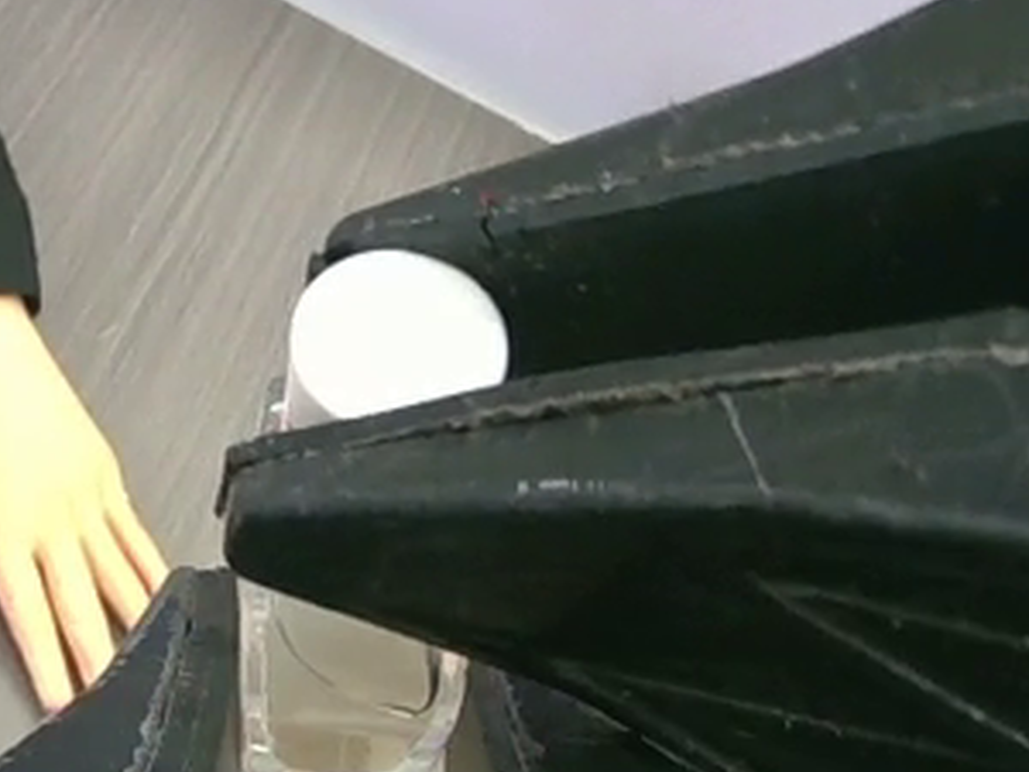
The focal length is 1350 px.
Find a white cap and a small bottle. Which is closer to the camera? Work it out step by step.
White cap: pixel (389, 331), depth ≈ 9.9 cm
Small bottle: pixel (351, 705), depth ≈ 12.8 cm
Depths: 9.9 < 12.8
Closer: white cap
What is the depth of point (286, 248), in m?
0.67
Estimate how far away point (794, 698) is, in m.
0.09
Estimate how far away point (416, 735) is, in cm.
13.0
